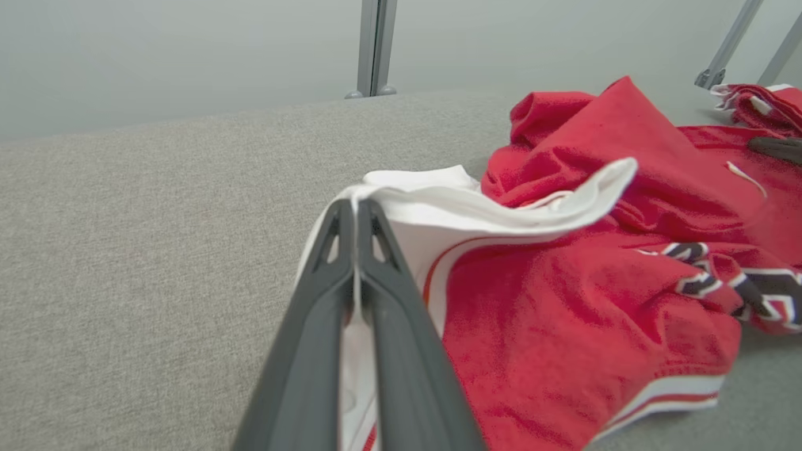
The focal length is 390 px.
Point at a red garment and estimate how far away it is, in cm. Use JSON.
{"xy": [595, 329], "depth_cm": 14.7}
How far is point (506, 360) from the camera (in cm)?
15.1
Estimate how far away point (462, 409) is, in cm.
5.5
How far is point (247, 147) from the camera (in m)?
0.33
